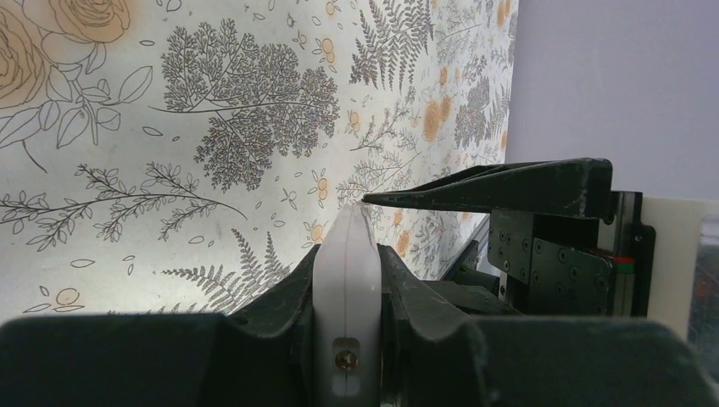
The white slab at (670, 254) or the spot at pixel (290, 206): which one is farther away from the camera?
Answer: the spot at pixel (290, 206)
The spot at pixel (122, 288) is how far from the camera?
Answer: 6.5 in
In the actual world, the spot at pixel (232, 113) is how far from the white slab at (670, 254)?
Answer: 8.0 in
